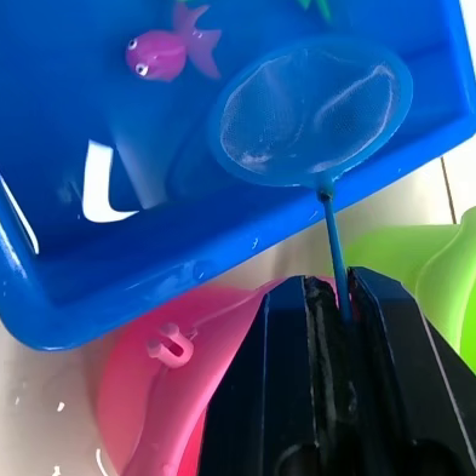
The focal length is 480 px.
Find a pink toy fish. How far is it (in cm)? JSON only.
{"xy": [155, 55], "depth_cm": 17.6}
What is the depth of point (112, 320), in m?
0.136
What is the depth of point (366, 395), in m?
0.065
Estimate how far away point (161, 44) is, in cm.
17.7
